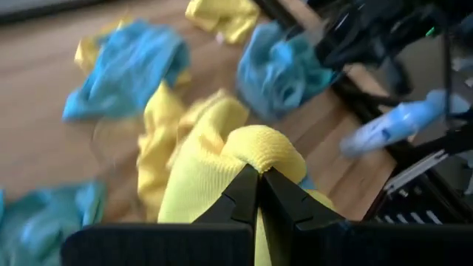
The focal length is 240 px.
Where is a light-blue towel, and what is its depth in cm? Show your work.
Location: (283, 77)
Edges: (251, 38), (302, 104)
Size in pixels = sqrt((302 - 251)^2 + (104 - 38)^2) = 83 px
True size ≈ 17.0 cm
Distance = focal length * true size / size in pixels = 240 * 17.0 / 83 = 49.2 cm
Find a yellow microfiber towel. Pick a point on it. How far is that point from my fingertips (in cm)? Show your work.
Where the fingertips would meet: pixel (260, 177), depth ≈ 11.0 cm
Yellow microfiber towel: pixel (225, 18), depth ≈ 61.2 cm
Forward = object depth - fingertip depth = 61.2 - 11.0 = 50.2 cm
Right of the fingertips ≈ -4.2 cm
Down from the fingertips ≈ -32.0 cm
Total distance = sqrt(forward^2 + right^2 + down^2) = sqrt(50.2^2 + (-4.2)^2 + (-32.0)^2) = 59.7 cm
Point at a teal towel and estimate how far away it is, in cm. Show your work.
Location: (143, 55)
Edges: (68, 120), (173, 30)
Size in pixels = sqrt((173 - 68)^2 + (120 - 30)^2) = 138 px
True size ≈ 25.2 cm
Distance = focal length * true size / size in pixels = 240 * 25.2 / 138 = 43.8 cm
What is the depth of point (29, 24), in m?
0.446
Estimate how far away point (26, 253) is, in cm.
29.4
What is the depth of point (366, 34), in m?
0.344
